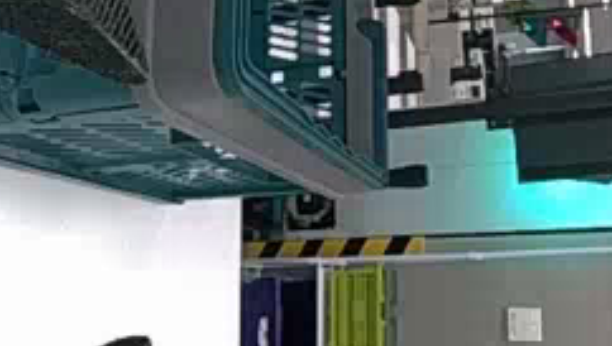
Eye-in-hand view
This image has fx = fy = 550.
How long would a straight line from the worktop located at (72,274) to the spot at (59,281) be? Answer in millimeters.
15 mm.
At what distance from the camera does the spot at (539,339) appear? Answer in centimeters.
195.9 cm.
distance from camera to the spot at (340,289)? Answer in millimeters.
1977 mm.
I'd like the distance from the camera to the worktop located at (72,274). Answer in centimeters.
49.3 cm.
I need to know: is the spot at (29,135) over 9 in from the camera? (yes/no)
Yes.
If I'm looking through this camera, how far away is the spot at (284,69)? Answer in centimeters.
60.0 cm.
